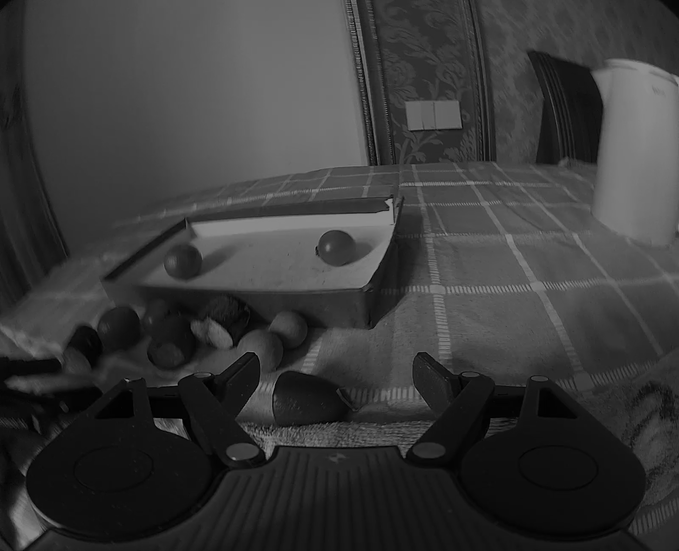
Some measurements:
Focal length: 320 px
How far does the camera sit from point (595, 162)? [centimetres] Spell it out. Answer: seventy-nine centimetres
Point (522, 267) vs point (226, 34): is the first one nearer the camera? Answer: yes
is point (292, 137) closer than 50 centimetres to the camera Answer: no
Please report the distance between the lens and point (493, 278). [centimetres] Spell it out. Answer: twenty-five centimetres
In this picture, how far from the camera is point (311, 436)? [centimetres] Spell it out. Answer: fourteen centimetres
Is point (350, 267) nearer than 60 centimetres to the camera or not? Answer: yes
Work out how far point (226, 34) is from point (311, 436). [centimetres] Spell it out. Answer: one hundred four centimetres
